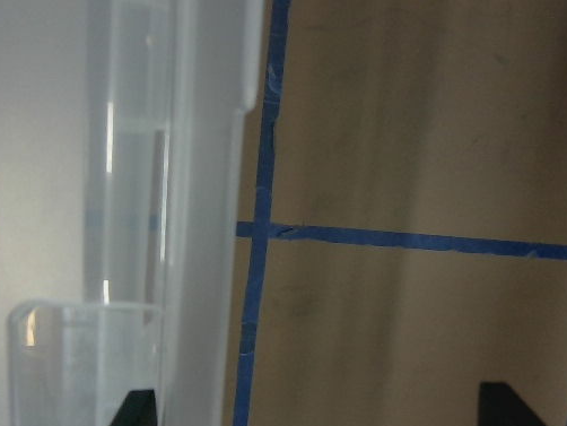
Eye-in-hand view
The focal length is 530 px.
[request] Can you tell how far the spot at pixel (253,218) is from the camera?
[reply] roughly 0.320 m
[request] Ranking the spot at pixel (325,104) and the spot at pixel (242,414) by distance from the camera, which comes out farther?
[reply] the spot at pixel (242,414)
[request] Are the camera and the spot at pixel (491,81) separated by more than 0.57 m?
[reply] no
[request] What distance is the spot at pixel (551,106) from the camera at?
[reply] roughly 0.316 m
[request] please estimate depth for the spot at pixel (377,139)
[reply] roughly 0.313 m
[request] Need depth of the spot at pixel (528,316) from the camera.
[reply] roughly 0.352 m
